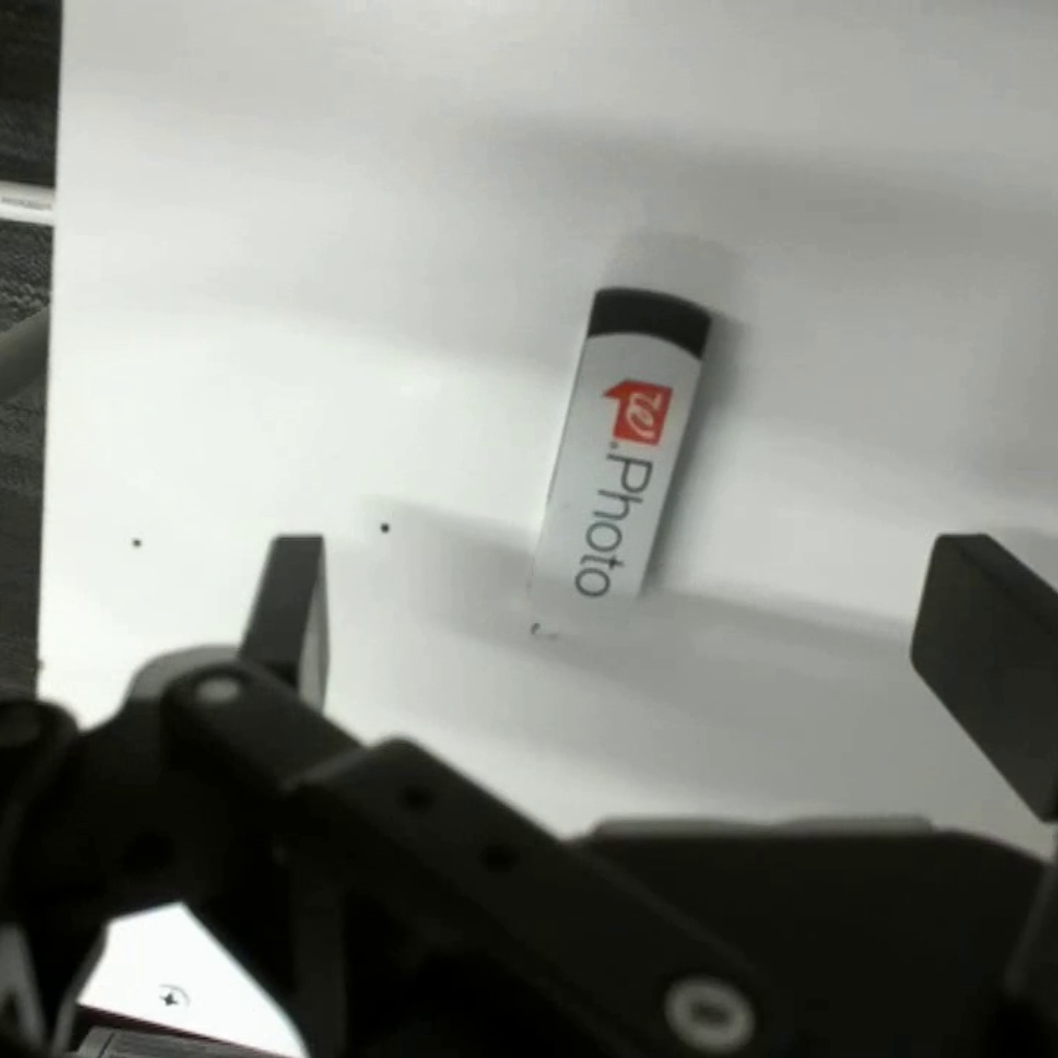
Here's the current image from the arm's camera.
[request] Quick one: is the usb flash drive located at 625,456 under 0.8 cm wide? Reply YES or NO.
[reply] NO
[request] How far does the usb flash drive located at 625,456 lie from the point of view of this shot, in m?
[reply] Maybe 0.178 m.
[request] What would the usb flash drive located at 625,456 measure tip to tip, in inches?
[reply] around 2.2 in
